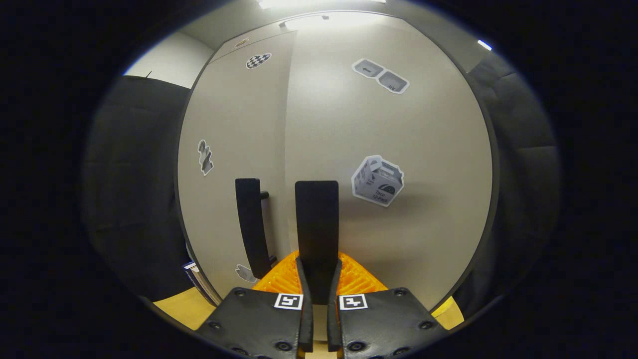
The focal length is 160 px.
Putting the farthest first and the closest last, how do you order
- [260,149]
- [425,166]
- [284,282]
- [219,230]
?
1. [219,230]
2. [260,149]
3. [425,166]
4. [284,282]

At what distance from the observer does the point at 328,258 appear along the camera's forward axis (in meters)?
0.111

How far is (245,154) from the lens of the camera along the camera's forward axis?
17.8 centimetres

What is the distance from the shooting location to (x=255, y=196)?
139mm

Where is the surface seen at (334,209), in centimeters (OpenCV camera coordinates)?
(1.0, 2.0, 10.8)

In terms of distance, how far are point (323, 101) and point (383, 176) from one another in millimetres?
100

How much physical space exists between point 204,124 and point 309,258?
0.267 m

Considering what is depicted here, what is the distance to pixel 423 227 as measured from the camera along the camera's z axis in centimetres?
12.9

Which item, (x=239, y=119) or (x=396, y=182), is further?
(x=239, y=119)

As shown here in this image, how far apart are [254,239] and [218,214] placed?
99 mm

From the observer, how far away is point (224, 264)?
0.210 metres

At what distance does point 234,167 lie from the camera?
184mm

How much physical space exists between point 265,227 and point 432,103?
9.69 inches

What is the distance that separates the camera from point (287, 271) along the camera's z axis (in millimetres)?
97

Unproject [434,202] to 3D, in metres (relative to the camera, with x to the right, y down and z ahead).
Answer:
(0.110, 0.021, 0.125)

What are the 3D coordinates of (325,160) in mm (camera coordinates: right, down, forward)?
(5, -23, 143)

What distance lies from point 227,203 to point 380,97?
0.232 meters

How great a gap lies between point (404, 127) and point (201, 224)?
32.5cm

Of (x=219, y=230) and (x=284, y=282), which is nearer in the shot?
(x=284, y=282)

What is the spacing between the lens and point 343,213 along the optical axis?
14.2 centimetres

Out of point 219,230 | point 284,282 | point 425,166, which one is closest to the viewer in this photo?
point 284,282

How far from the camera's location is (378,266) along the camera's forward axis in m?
0.139

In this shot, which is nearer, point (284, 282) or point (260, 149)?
point (284, 282)
